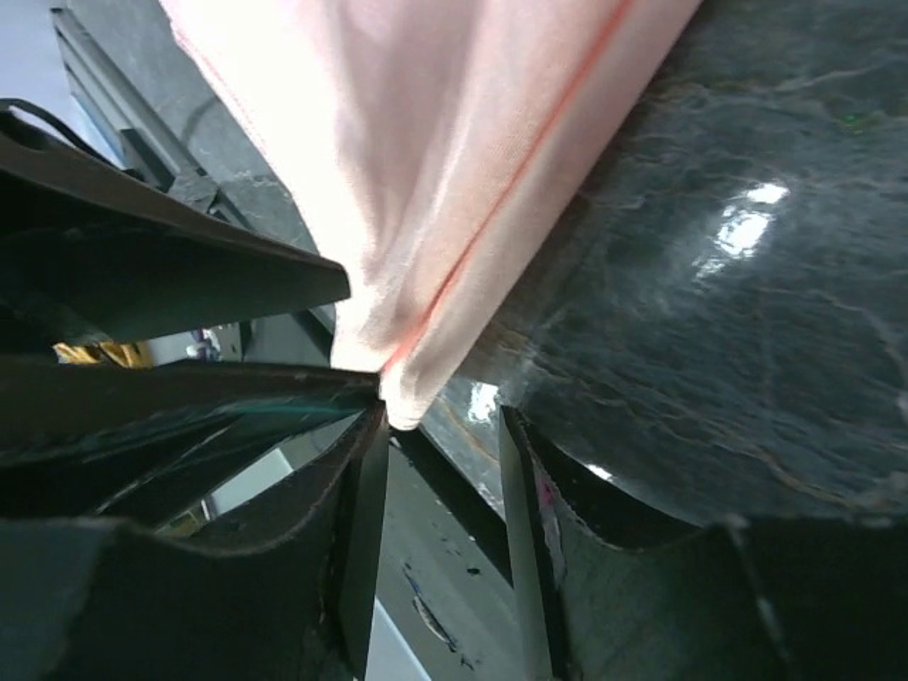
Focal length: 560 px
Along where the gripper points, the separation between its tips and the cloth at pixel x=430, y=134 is 47mm.
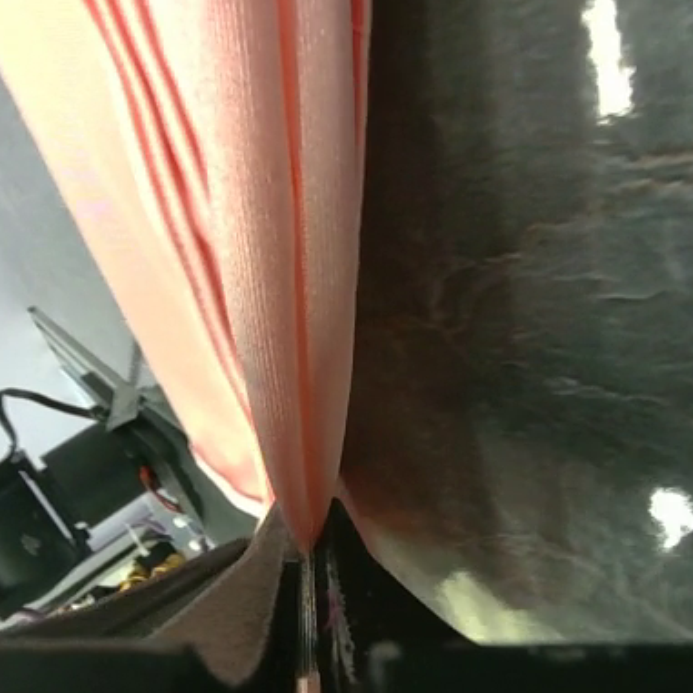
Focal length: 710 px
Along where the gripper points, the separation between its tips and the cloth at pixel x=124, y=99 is 63mm.
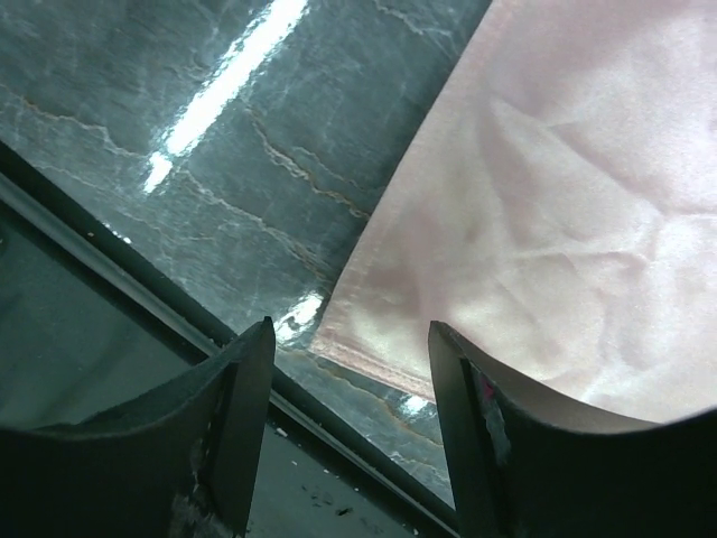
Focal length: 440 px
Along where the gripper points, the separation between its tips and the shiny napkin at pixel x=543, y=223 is 34mm.
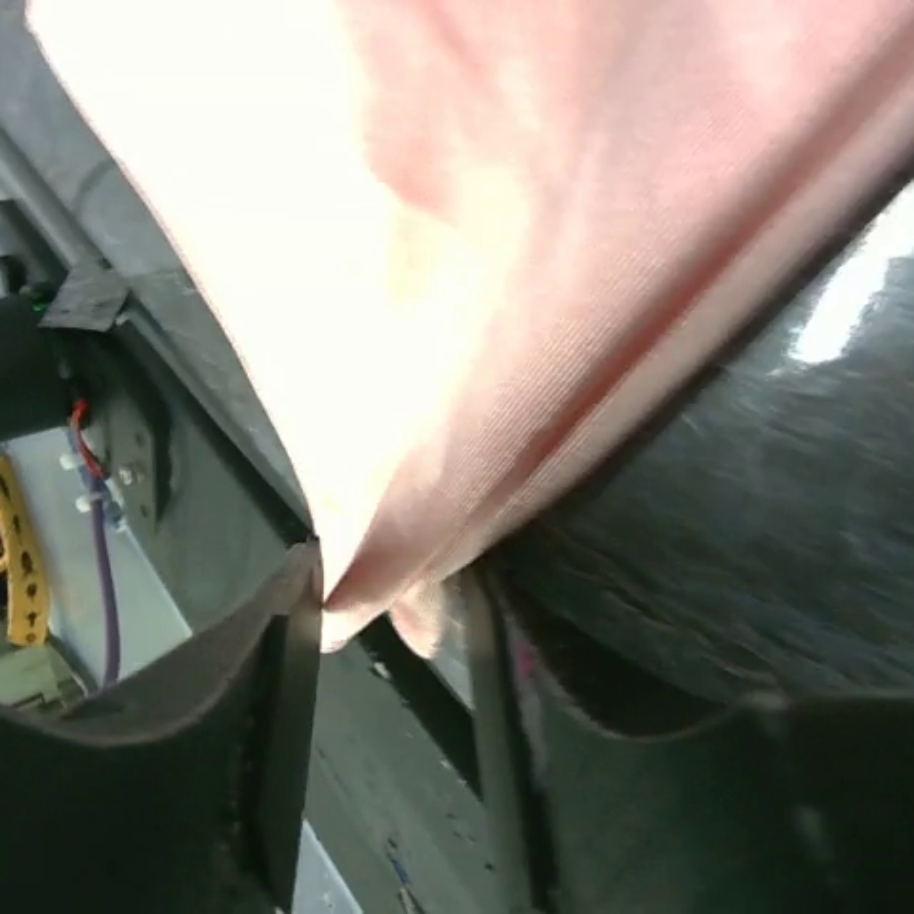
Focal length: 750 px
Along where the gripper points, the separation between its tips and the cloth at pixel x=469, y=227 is 22mm.
